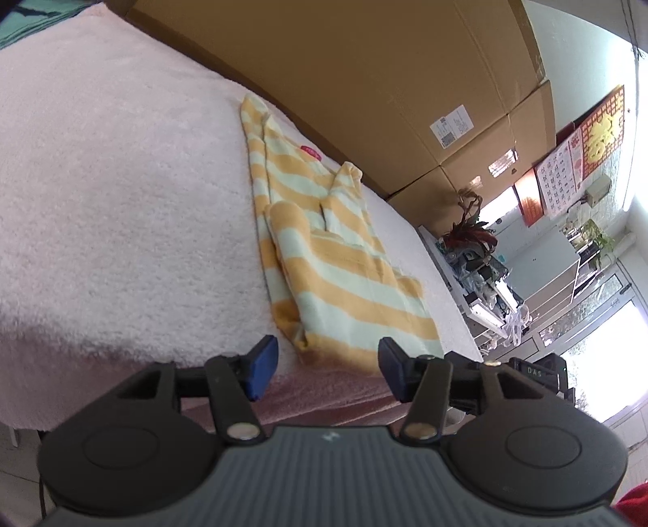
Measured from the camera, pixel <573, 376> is 1708 millimeters away.
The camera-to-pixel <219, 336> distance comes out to 145 millimeters.
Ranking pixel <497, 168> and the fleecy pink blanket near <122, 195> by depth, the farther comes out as pixel <497, 168>.
